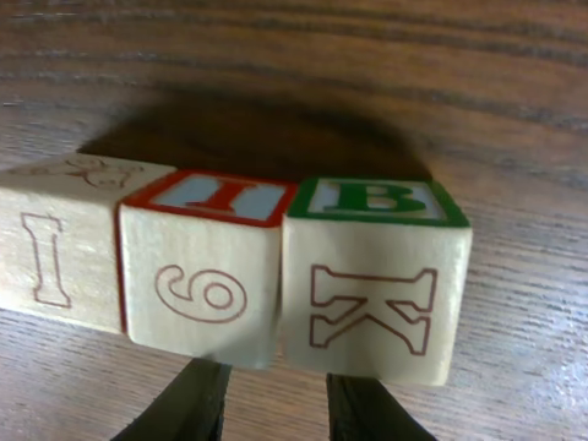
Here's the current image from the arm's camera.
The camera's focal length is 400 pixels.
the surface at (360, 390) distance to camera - 7 centimeters
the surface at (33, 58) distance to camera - 9 centimeters
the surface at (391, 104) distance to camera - 9 centimeters
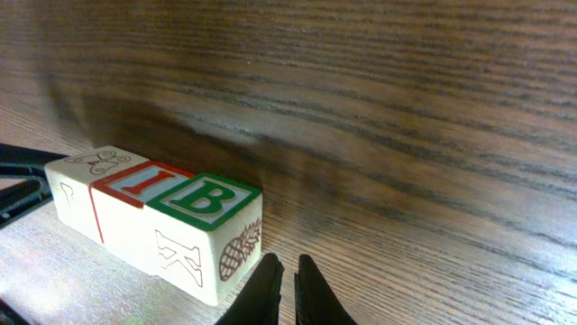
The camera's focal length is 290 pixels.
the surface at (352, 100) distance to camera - 8 centimeters
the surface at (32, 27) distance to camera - 15 centimeters
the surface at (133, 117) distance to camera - 13 centimeters
